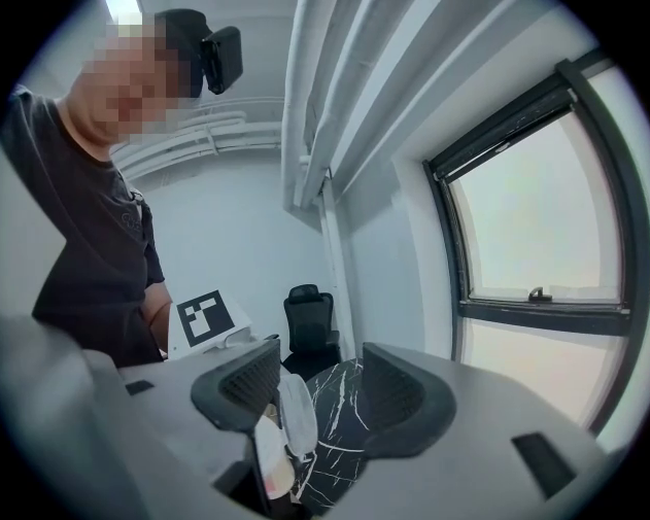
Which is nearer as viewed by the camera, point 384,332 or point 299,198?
point 384,332

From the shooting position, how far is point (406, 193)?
2.327ft

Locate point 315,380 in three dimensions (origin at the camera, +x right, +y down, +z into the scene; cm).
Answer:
(-4.4, 58.5, 64.1)

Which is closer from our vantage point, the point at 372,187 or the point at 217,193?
the point at 372,187

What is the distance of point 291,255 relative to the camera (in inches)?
63.55

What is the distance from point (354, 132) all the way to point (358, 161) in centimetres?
25.2

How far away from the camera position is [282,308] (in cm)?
152.6

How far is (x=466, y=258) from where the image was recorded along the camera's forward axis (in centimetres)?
68.5

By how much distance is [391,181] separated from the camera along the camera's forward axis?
75.9 cm

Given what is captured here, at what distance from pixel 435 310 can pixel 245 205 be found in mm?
1886

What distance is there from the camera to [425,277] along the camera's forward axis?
0.68 m

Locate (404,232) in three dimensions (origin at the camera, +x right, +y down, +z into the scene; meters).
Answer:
(0.403, -0.143, 0.739)

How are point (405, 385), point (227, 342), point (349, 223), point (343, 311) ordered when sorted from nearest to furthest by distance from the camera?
point (405, 385), point (227, 342), point (343, 311), point (349, 223)

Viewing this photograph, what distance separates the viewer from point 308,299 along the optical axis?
1.42 meters

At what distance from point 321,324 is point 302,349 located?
1.028ft

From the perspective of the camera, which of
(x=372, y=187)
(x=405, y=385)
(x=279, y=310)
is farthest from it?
(x=279, y=310)

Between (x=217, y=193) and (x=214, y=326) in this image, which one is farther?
(x=217, y=193)

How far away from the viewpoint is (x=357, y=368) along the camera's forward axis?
686 millimetres

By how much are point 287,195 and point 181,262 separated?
133.0cm

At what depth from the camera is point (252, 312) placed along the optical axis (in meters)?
1.45

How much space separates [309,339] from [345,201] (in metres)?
1.32

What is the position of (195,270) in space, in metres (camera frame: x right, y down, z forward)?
(-1.350, 0.100, 1.343)

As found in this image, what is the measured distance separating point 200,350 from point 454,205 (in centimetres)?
109.9
